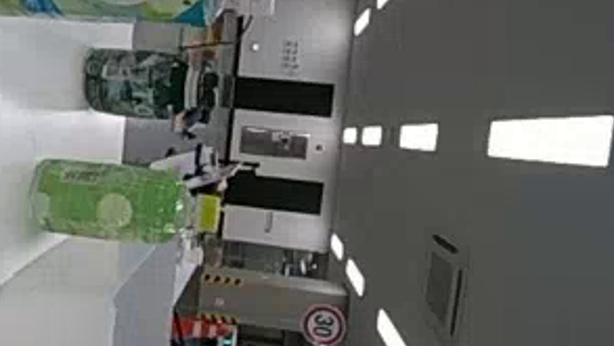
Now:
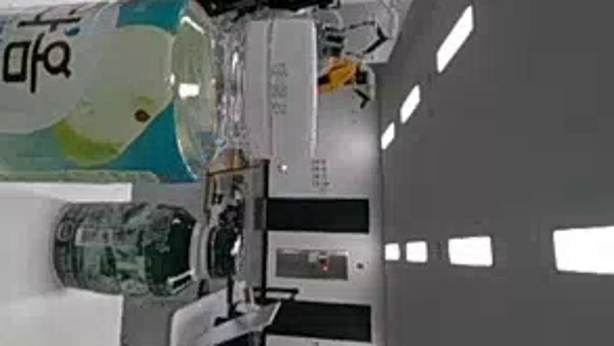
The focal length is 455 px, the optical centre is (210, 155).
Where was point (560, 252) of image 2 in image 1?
[492, 140]
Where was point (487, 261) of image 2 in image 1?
[431, 146]
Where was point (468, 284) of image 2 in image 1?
[410, 165]
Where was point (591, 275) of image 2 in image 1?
[514, 161]
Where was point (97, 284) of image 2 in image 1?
[116, 107]
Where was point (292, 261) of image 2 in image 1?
[255, 138]
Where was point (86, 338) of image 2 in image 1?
[102, 152]
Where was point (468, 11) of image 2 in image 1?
out of view
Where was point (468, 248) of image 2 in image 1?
[417, 134]
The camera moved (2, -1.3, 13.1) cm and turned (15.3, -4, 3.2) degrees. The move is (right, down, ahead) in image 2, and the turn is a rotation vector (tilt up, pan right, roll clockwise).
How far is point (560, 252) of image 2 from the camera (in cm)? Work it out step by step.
Same point in image 1: (492, 140)
Lens distortion: small
With the camera's turn undone = (492, 140) rotated by (-15.3, 4, -3.2) degrees = (548, 248)
Disparity in x = 548 - 560 = -12 px
Pixels from centre = 548 - 210 = 338 px
Depth = (focal length * move right - pixels from centre * move ahead) / disparity = (455 * 2 - 338 * 13.1) / (-12) = (910 - 4427.8) / (-12) = -3517.8 / (-12) = 293.2 cm
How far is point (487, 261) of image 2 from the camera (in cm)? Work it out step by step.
Same point in image 1: (431, 146)
Lens distortion: small
With the camera's turn undone = (431, 146) rotated by (-15.3, 4, -3.2) degrees = (481, 258)
Disparity in x = 481 - 487 = -6 px, too small to triangulate
Depth: about 415.2 cm
